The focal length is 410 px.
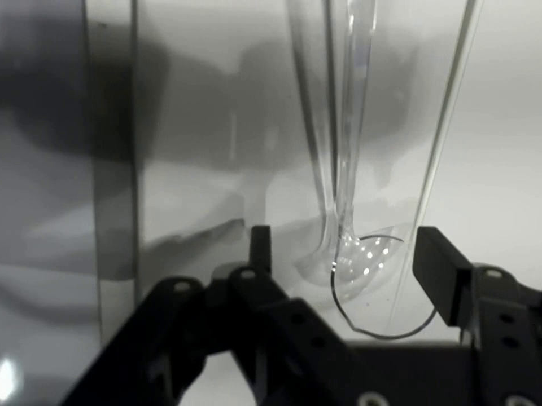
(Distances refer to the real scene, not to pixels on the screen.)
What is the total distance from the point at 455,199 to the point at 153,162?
18.3 cm

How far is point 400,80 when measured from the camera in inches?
7.38

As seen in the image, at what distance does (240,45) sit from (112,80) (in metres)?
0.045

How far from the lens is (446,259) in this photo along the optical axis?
5.46 inches

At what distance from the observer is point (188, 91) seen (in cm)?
13.9

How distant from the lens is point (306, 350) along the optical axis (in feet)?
0.279

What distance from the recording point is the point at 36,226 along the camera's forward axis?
0.422 feet

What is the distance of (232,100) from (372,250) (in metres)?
0.120

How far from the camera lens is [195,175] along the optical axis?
0.503 feet

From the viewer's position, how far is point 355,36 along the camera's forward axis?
0.544 ft

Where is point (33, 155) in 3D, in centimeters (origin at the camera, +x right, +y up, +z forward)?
(-6.9, 1.4, 12.0)

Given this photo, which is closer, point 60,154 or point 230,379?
point 60,154

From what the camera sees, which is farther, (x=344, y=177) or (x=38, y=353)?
(x=344, y=177)

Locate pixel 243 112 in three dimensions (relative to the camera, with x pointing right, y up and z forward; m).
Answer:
(-0.010, 0.034, 0.153)

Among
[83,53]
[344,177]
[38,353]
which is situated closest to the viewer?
[83,53]

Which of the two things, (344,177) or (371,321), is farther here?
(371,321)

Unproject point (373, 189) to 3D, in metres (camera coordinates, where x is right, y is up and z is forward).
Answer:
(0.051, 0.007, 0.206)

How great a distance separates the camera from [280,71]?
155 mm

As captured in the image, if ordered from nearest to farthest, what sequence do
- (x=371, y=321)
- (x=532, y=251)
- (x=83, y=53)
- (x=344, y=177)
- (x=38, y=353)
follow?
(x=83, y=53) < (x=38, y=353) < (x=344, y=177) < (x=371, y=321) < (x=532, y=251)

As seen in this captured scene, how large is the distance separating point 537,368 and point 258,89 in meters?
0.118

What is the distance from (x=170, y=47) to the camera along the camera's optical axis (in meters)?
0.130

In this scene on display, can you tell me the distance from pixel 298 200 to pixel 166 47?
85 mm

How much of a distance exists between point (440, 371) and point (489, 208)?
0.213m
